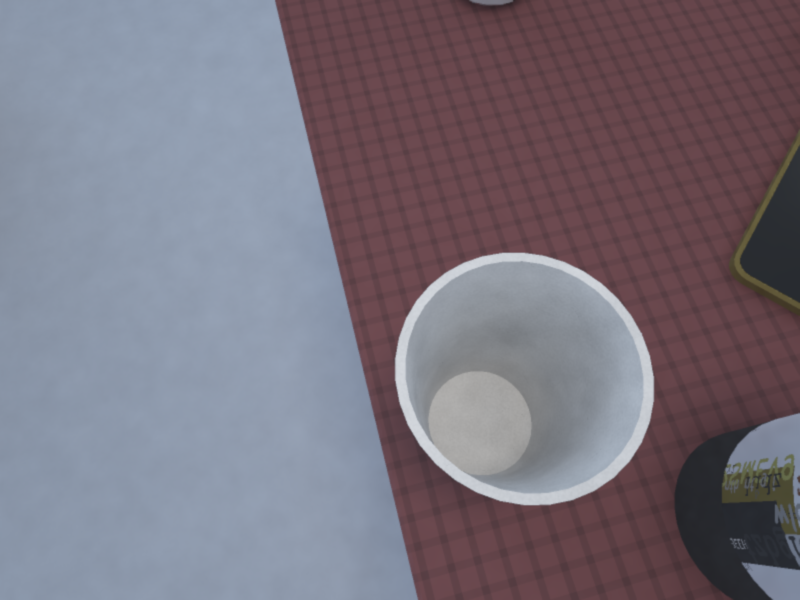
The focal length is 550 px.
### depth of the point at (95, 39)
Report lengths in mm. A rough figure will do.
The point at (95, 39) sits 1404 mm from the camera.

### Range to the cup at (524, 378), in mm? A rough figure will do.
In camera coordinates, the cup at (524, 378) has a depth of 252 mm.

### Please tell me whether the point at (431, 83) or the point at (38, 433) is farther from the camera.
For the point at (431, 83) versus the point at (38, 433), the deeper object is the point at (38, 433).

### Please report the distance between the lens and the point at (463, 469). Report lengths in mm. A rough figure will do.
The point at (463, 469) is at a depth of 252 mm.

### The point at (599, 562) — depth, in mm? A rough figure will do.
The point at (599, 562) appears at a camera distance of 241 mm.

